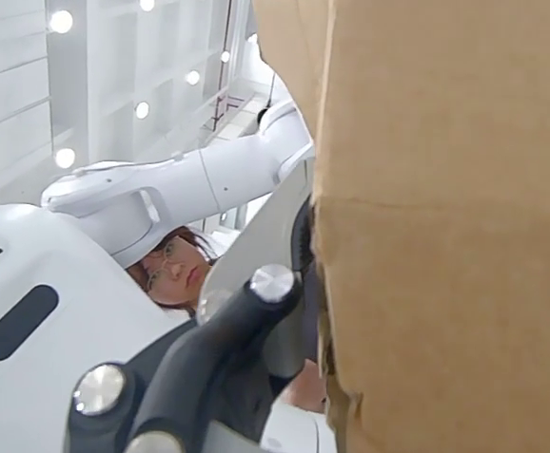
Estimate how far from the lens point x=157, y=27 is. Answer in inches. Round it. Leave out the unit.
238
Now determine: point x=231, y=295 or point x=3, y=187, which is farther from the camera?
point x=3, y=187
Would point x=171, y=161 be more than 10 inches from the camera in this shot? Write 1 for yes and 0 for no.
1
Which is nearest the camera out of point x=401, y=244 and point x=56, y=1?
point x=401, y=244
Estimate the camera's range to point x=428, y=98. Answer in inches. Round it. Leave out the unit.
3
Please compute the straight-line distance between point x=231, y=295 and point x=3, y=187. Answer in inches. Round it. Leave out the unit.
216
How far is point x=401, y=244 away from point x=171, y=161? Answer in inches. Round it. Leave out the unit.
21
